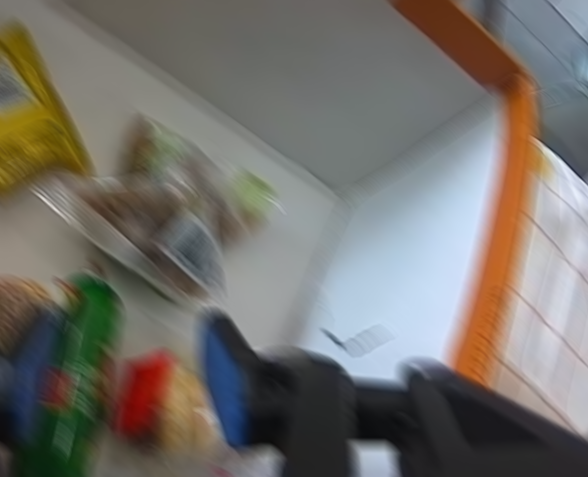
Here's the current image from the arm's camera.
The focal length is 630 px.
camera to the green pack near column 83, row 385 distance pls ~0.184 m
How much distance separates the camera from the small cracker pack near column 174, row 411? ~0.189 m
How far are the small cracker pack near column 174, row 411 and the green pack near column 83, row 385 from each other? ~0.029 m
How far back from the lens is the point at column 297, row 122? ~0.256 m
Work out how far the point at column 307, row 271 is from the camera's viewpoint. ~0.265 m
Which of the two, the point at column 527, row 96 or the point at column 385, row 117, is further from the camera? the point at column 385, row 117
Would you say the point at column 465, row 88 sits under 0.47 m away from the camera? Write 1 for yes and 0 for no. 1
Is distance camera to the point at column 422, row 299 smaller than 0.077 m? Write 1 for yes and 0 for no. 0
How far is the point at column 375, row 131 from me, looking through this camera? ~0.243 m
